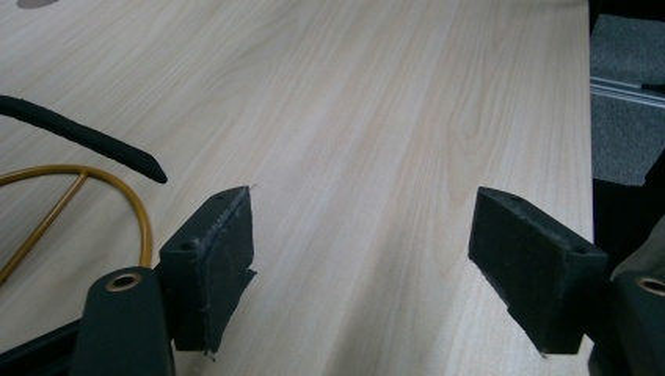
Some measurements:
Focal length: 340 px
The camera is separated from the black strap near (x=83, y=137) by 103 mm.
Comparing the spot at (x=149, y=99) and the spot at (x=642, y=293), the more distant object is the spot at (x=149, y=99).
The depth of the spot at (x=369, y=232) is 182 mm.
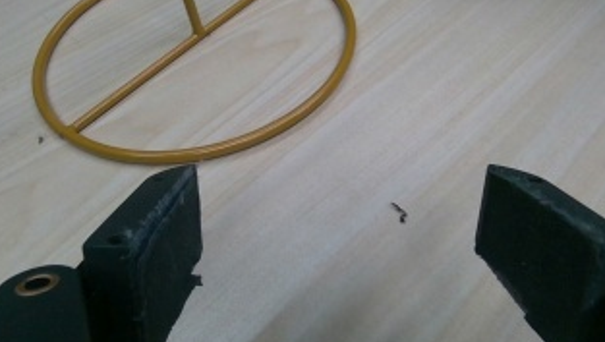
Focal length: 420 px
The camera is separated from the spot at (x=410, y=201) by 154 mm.
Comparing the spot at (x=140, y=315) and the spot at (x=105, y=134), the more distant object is the spot at (x=105, y=134).
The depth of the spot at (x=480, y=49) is 199 mm.
